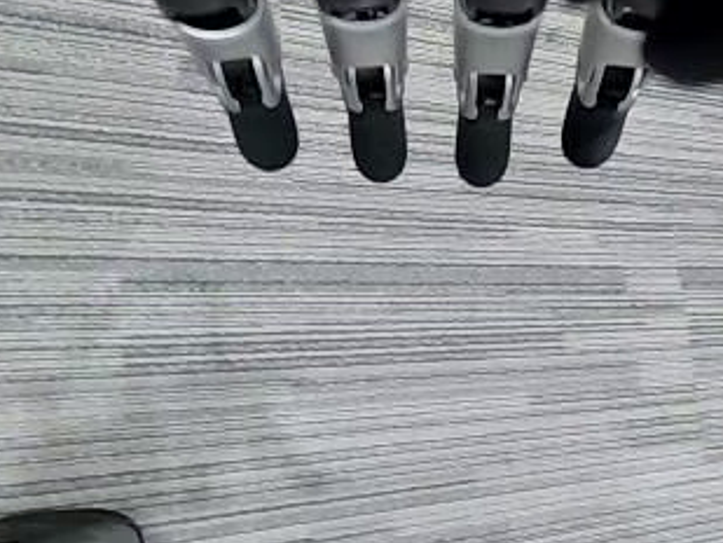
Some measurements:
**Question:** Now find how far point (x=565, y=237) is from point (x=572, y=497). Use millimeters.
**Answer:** The distance is about 282 millimeters.

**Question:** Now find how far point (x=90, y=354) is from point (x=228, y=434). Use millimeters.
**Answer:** The distance is about 124 millimeters.

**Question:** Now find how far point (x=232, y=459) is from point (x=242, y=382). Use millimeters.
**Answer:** The distance is about 66 millimeters.

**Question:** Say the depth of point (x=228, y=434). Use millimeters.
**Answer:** Point (x=228, y=434) sits about 638 millimeters away.

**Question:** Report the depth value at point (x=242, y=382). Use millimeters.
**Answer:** Point (x=242, y=382) sits about 652 millimeters away.

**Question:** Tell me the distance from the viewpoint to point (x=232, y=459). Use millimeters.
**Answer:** Its depth is about 635 millimeters.

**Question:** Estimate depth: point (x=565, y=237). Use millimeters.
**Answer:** Depth: 789 millimeters.

